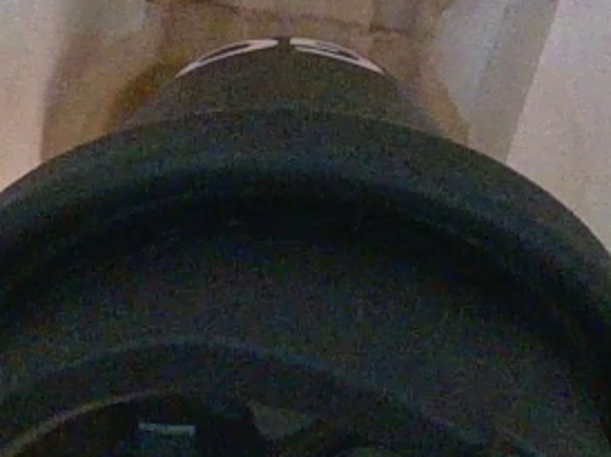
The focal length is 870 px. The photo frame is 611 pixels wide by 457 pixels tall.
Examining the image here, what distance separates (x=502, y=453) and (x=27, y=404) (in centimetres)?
3.7

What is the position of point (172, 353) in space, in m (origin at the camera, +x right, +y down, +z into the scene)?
(-0.010, 0.009, 0.066)

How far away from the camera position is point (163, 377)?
0.07 metres

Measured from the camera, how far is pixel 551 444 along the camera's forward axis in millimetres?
71

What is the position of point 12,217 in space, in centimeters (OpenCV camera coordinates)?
(-2.6, -0.1, 7.8)

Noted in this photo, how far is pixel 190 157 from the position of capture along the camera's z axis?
76 mm

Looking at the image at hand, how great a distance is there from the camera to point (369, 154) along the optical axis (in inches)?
3.11

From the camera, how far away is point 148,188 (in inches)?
3.02

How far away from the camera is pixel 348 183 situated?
0.255 ft

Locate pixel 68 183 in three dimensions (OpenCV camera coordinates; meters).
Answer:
(-0.021, -0.004, 0.077)

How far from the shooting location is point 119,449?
7.6cm

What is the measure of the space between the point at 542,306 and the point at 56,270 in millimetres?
47

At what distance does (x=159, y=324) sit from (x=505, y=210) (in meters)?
0.03

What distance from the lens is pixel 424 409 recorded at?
66mm

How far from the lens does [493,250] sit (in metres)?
0.08

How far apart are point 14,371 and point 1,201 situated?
0.060 ft

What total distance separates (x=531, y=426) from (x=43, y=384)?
39 millimetres
